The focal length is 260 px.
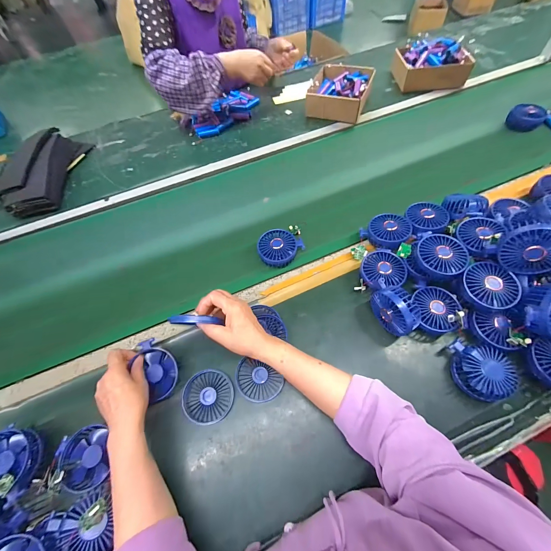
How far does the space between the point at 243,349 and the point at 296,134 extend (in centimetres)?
72.2

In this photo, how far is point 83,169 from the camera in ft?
2.672

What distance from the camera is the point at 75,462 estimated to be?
0.438m

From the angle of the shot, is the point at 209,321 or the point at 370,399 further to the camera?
the point at 209,321

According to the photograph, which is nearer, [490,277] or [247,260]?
[490,277]

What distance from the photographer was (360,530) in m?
0.269

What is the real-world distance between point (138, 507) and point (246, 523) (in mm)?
160

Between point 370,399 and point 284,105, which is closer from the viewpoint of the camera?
point 370,399

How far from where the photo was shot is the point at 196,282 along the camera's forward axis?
67.7 centimetres

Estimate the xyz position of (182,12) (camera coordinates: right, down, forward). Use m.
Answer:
(-0.275, -0.778, 0.781)

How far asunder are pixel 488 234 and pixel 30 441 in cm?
87.0

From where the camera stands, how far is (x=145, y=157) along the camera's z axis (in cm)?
83.8

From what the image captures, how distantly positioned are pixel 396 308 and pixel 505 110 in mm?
832

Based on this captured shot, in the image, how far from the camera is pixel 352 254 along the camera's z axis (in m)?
0.588

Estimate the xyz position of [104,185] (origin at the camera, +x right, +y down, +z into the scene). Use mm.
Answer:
(-507, -266, 784)

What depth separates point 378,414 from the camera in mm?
360

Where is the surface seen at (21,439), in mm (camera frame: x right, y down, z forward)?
(-424, 275, 442)

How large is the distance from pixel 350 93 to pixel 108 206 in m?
0.816

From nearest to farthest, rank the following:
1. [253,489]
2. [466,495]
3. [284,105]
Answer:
[466,495], [253,489], [284,105]

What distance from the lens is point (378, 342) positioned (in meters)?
0.514

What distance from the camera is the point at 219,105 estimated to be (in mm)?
921

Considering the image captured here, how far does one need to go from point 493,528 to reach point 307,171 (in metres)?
0.691

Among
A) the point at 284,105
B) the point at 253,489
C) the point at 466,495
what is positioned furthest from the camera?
the point at 284,105
